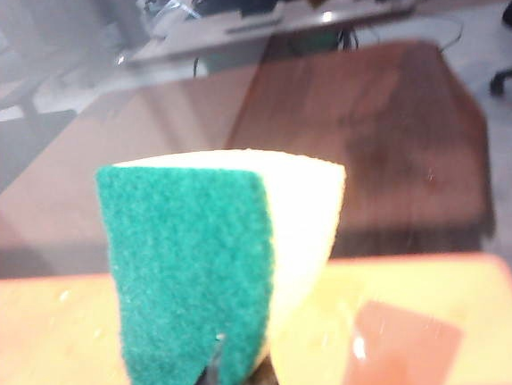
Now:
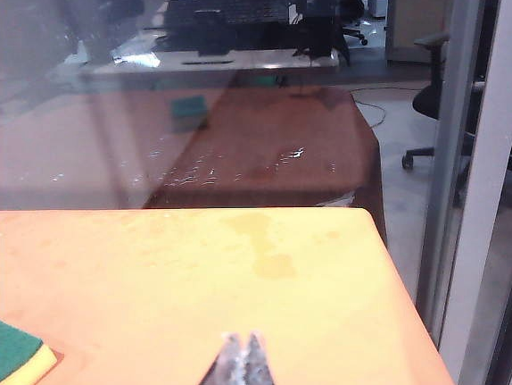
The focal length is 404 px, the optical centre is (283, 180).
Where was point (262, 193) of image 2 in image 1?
[346, 234]
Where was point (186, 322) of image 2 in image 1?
out of view
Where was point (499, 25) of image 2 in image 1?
out of view
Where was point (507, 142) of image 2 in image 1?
out of view
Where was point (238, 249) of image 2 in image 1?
[329, 348]
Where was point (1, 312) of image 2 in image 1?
out of view
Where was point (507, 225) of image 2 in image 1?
out of view
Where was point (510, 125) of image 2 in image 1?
out of view
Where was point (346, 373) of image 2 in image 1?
out of view
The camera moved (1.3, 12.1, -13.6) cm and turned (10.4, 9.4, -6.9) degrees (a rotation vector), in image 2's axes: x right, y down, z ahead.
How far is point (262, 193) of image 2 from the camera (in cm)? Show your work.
Same point in image 1: (346, 234)
Lens distortion: small
Without the rotation = (346, 234) rotated by (-10.4, -9.4, 6.9) degrees = (269, 314)
Parallax in y = 314 - 193 = 121 px
Pixels from centre = 314 - 180 = 134 px
Depth = (focal length * move down - pixels from centre * move ahead) / parallax = (404 * 12.1 - 134 * (-13.6)) / 121 = (4888.4 - (-1822.4)) / 121 = 6710.8 / 121 = 55.5 cm
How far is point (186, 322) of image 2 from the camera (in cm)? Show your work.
Same point in image 1: out of view, so can't triangulate
Depth ≈ 35.5 cm
